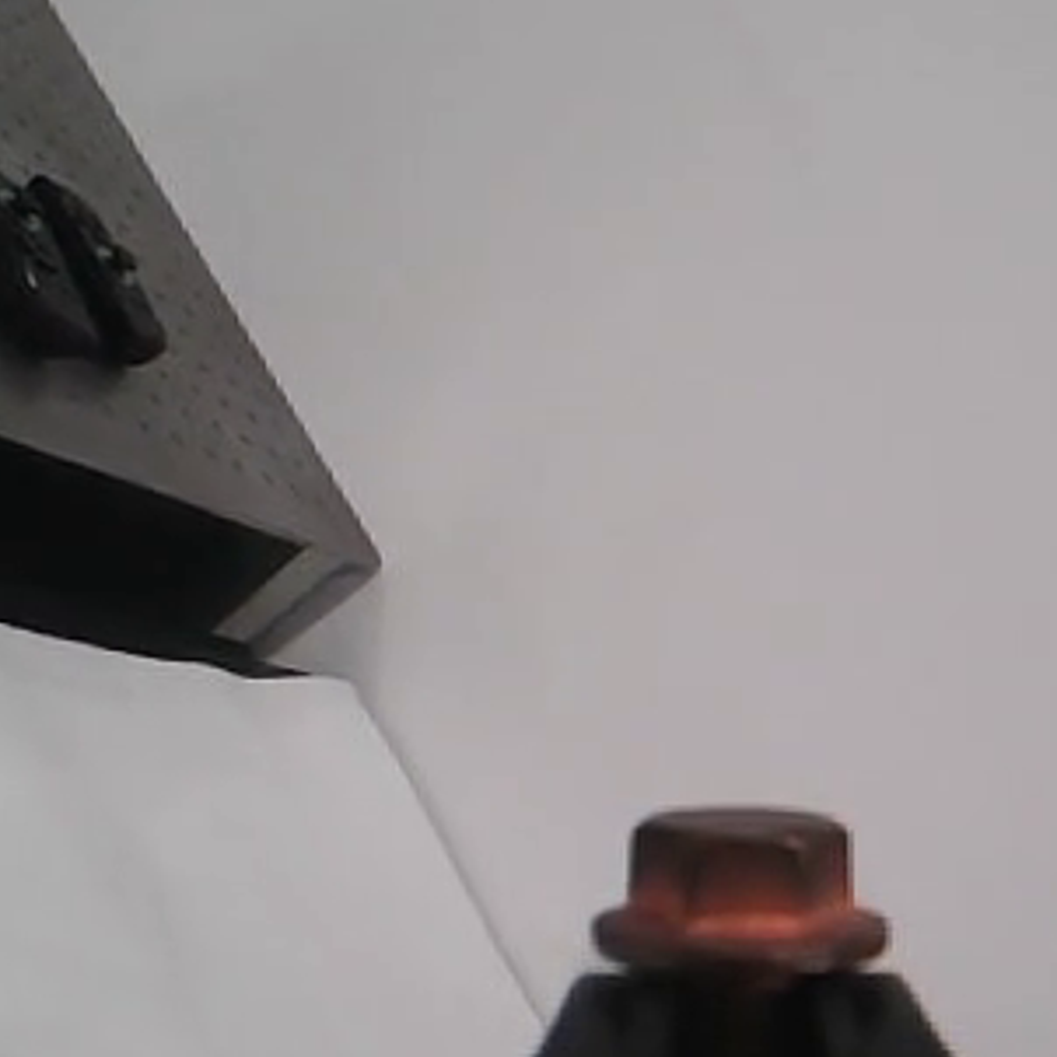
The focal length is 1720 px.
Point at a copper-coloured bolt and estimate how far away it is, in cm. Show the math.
Pixel: (733, 887)
Opposite edges: (740, 965), (747, 811)
Span in pixels = sqrt((747 - 740)^2 + (965 - 811)^2) = 154 px
Physical span: about 1.0 cm
Distance = focal length * physical span / span in pixels = 1720 * 1.0 / 154 = 11.2 cm
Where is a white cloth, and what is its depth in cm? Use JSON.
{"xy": [57, 995], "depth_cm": 55.7}
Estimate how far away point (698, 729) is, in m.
0.82
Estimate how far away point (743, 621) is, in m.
0.82
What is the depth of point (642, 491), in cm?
84.6
